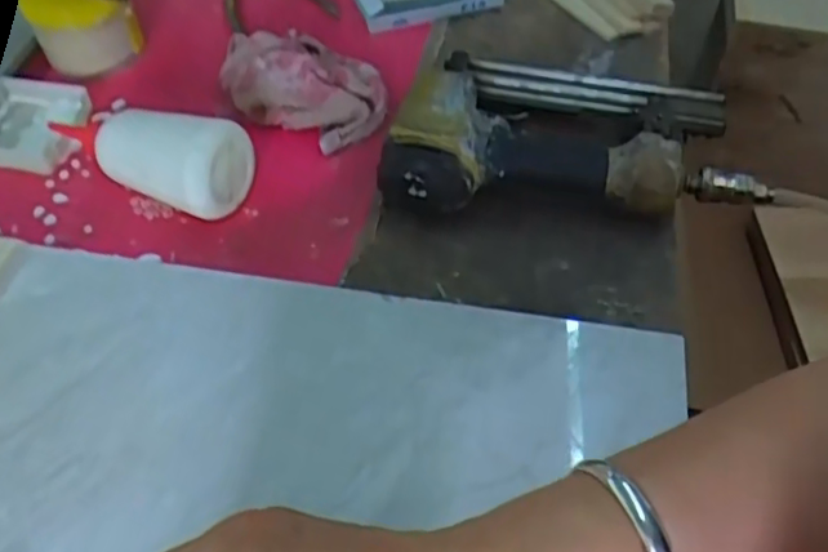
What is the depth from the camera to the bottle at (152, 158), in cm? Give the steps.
Edge pixels: (49, 127), (255, 153)
Real size across the view ~ 14.1 cm
Size in pixels = sqrt((255 - 49)**2 + (153 - 127)**2) = 208 px
Focal length ~ 770 px
Distance from the camera = focal length * real size / size in pixels = 770 * 14.1 / 208 = 52.2 cm
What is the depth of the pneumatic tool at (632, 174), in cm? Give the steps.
Edge pixels: (380, 189), (766, 186)
Real size across the view ~ 27.0 cm
Size in pixels = sqrt((766 - 380)**2 + (189 - 186)**2) = 386 px
Distance from the camera = focal length * real size / size in pixels = 770 * 27.0 / 386 = 53.9 cm
